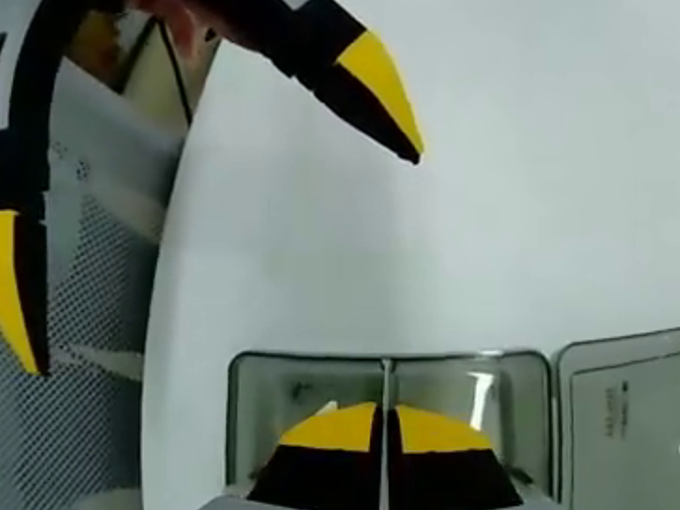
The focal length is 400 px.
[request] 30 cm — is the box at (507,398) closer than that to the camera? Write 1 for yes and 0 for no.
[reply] 1
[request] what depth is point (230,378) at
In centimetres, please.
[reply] That's 18.3 cm.
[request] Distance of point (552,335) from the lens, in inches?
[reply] Estimated at 6.3 in.
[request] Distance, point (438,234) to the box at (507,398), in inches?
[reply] About 3.4 in.
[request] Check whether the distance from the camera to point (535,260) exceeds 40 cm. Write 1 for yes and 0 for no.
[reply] 0
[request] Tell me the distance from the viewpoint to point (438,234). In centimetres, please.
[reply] Roughly 19.0 cm.
